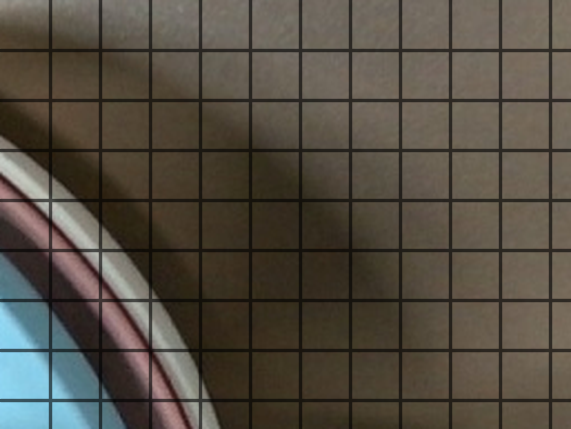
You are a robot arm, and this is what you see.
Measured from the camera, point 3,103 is 18.4 centimeters away.
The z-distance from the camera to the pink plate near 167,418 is 15.0 centimeters.
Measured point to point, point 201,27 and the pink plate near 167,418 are 7.2 centimeters apart.
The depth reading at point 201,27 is 16.3 centimeters.
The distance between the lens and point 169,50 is 16.6 centimeters.
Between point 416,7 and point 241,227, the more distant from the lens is point 241,227.
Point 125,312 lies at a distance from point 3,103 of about 6.2 centimeters.
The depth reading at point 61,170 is 18.4 centimeters.
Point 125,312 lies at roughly 14.9 centimeters from the camera.
